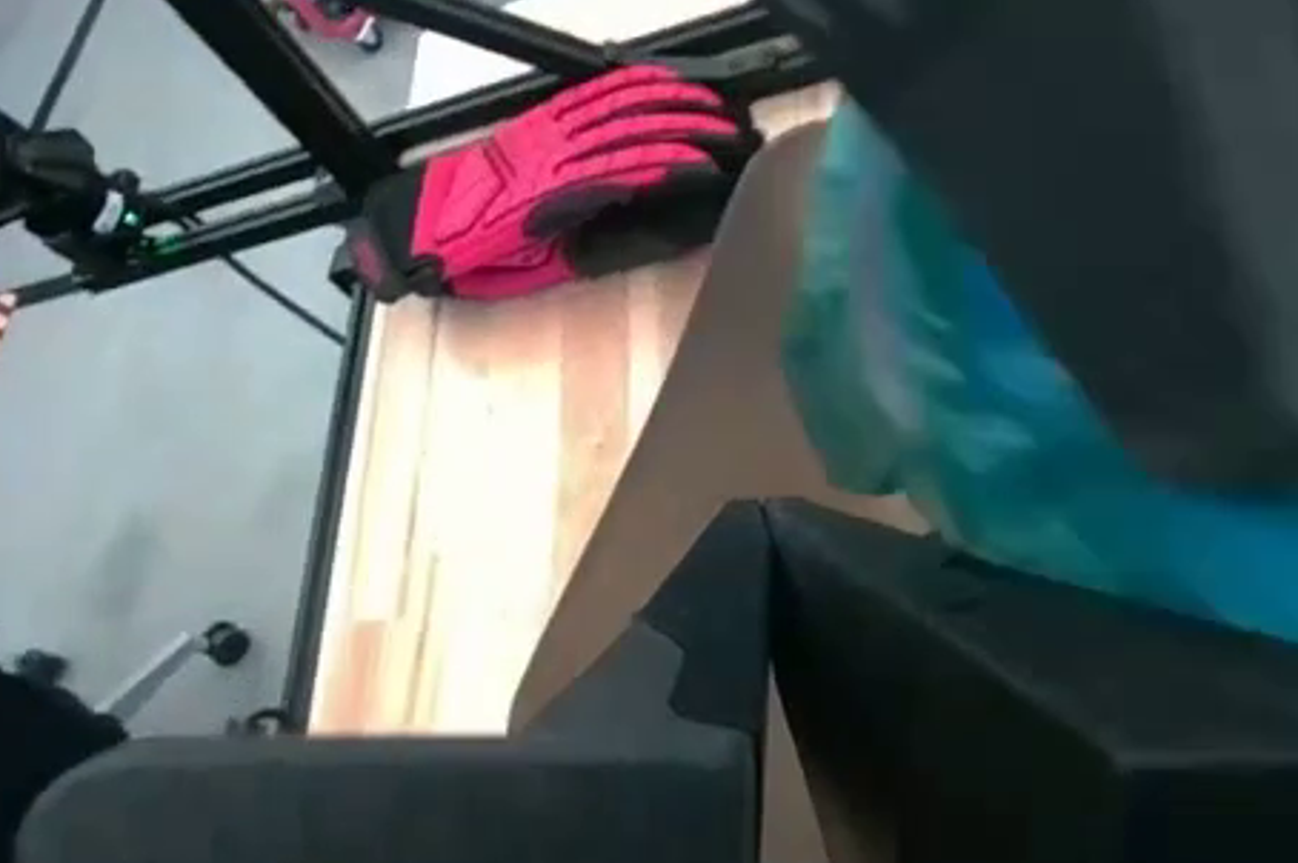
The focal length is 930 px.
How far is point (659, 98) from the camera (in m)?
0.54
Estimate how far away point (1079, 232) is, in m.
0.06
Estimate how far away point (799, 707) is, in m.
0.08
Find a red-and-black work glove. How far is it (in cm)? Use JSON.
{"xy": [587, 195], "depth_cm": 51.4}
